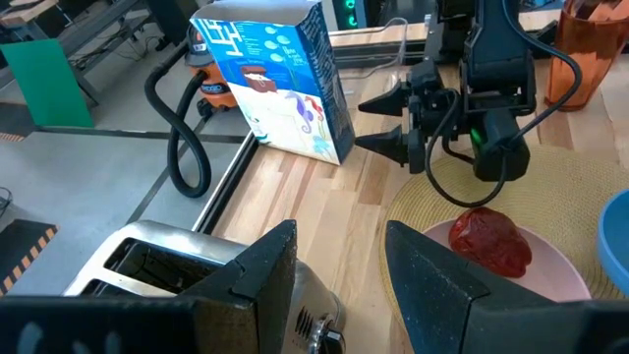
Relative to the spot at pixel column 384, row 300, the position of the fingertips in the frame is higher.
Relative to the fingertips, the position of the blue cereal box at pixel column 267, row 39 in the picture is higher.
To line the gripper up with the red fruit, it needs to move 0.177m to the right.
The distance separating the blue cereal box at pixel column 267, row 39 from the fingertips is 0.397m.
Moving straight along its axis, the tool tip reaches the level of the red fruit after 0.212m.
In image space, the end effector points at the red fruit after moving down.
